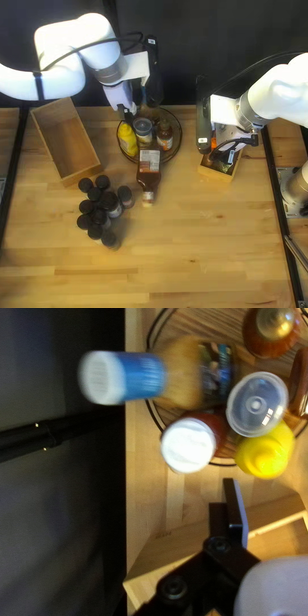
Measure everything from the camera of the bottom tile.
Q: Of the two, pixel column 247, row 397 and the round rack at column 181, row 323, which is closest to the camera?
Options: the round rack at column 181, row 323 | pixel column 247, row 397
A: pixel column 247, row 397
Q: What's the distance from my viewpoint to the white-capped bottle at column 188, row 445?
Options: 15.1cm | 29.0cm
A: 29.0cm
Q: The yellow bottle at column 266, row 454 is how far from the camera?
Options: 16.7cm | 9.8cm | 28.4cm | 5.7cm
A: 28.4cm
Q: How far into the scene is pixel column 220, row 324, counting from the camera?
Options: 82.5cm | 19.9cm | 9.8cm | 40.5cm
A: 40.5cm
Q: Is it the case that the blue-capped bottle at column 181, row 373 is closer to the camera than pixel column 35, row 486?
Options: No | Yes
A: Yes
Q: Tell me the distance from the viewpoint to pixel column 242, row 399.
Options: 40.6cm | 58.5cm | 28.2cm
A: 28.2cm
